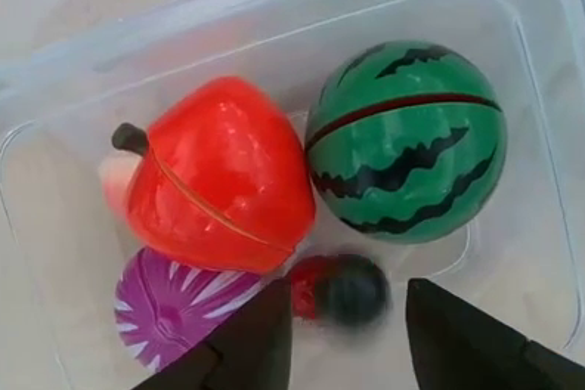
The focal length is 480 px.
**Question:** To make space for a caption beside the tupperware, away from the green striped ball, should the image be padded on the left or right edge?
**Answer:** Right

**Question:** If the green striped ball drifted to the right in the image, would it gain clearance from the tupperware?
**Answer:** No

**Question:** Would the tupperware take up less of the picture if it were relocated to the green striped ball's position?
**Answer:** No

